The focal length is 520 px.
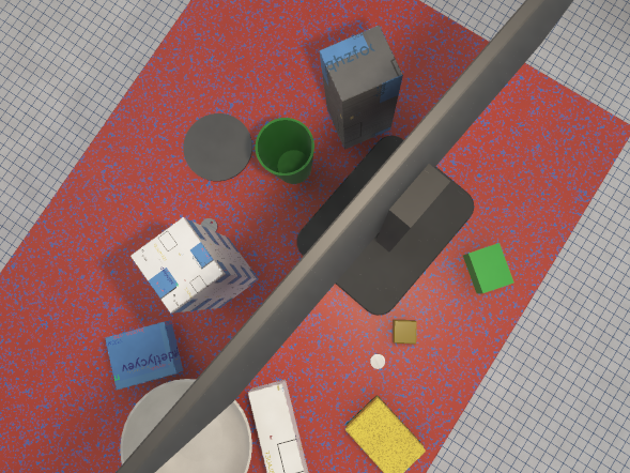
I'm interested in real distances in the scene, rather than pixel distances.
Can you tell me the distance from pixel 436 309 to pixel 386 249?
11.0 centimetres

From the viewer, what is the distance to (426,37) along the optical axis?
0.761 metres

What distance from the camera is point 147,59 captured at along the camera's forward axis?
162.2 centimetres

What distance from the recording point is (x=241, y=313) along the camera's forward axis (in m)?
0.736

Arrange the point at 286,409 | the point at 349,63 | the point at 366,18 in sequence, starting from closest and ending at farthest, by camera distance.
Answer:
the point at 349,63 < the point at 286,409 < the point at 366,18

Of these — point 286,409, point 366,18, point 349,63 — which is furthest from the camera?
point 366,18

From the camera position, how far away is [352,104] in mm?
585

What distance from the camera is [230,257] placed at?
64.8 cm

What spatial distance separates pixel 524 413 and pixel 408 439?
0.911 m

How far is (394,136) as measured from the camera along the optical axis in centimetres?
73.8

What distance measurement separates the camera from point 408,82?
0.756 m

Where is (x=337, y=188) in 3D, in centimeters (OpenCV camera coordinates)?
(3.3, -6.8, 73.7)

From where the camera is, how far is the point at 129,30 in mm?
1637

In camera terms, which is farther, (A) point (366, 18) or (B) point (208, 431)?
(A) point (366, 18)

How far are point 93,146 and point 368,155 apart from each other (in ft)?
1.325

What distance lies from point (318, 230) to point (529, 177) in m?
0.313

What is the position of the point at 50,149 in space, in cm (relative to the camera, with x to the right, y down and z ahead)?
(-79.7, -26.3, 161.2)

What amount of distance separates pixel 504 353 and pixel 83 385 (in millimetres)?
1121

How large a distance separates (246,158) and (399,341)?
0.338m

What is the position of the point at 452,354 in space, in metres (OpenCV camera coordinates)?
(0.192, 0.164, 0.708)

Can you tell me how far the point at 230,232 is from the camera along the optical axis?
75.0 centimetres

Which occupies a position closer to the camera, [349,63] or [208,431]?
[349,63]
